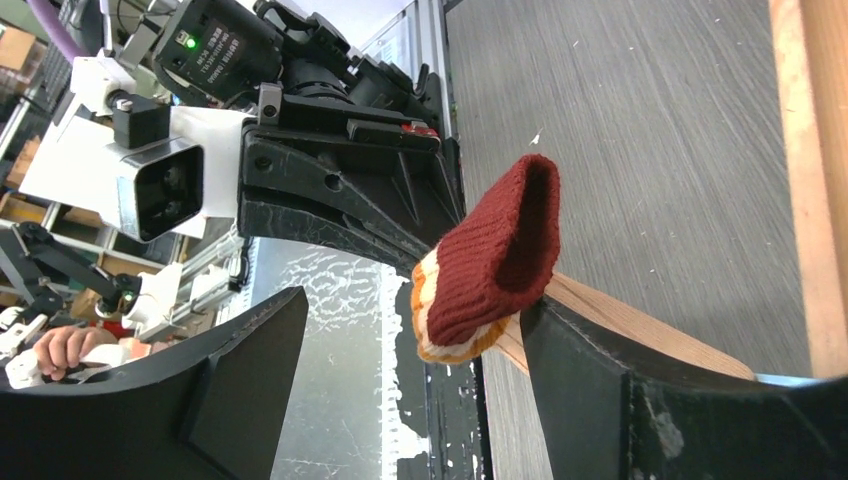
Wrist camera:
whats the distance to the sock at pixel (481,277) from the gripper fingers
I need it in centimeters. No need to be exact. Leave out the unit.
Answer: 4
